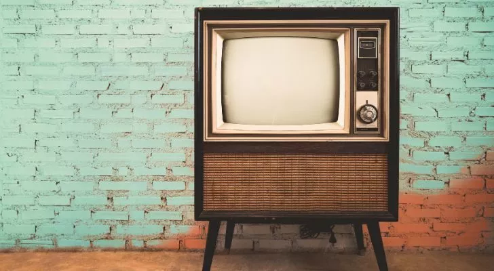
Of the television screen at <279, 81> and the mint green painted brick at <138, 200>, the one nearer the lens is the television screen.
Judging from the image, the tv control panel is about 0.3 meters long.
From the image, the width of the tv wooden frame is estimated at 0.6 meters.
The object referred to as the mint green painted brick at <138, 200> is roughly 0.2 meters long.
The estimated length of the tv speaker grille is 0.6 meters.
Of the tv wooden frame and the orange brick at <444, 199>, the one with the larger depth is the orange brick.
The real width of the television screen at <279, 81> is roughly 0.4 meters.
